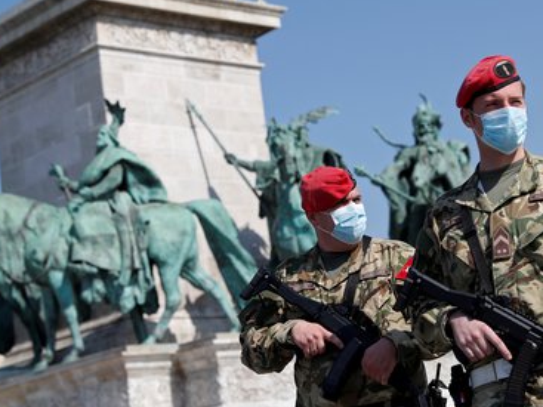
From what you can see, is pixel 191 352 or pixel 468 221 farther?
pixel 191 352

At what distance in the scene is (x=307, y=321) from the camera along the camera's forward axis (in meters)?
6.30

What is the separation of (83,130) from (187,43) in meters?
2.04

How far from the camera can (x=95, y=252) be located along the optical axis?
18309 millimetres

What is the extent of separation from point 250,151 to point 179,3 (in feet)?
7.25

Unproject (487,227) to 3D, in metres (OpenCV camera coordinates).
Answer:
(0.69, 0.08, 5.27)

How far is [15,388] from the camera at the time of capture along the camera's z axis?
61.6 ft

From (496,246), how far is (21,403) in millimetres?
14199

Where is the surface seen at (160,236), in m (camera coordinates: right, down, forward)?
(-1.26, 0.37, 18.78)

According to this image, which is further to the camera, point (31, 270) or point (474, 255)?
point (31, 270)

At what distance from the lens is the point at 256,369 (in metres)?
6.51

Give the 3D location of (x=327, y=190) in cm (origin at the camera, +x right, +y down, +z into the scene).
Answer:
(21, -5, 626)

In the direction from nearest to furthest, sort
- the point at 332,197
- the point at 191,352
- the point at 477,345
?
the point at 477,345
the point at 332,197
the point at 191,352

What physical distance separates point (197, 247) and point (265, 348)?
1336 centimetres

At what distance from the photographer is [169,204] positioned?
19.2m

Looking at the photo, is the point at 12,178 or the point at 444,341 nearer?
the point at 444,341

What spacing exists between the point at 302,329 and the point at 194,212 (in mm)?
13617

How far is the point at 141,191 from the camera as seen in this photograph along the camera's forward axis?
752 inches

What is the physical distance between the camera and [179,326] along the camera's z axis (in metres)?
20.1

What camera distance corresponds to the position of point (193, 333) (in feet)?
66.1

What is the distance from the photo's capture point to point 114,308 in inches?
782

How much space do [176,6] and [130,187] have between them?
398 centimetres

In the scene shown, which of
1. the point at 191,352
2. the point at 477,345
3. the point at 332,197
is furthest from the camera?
the point at 191,352
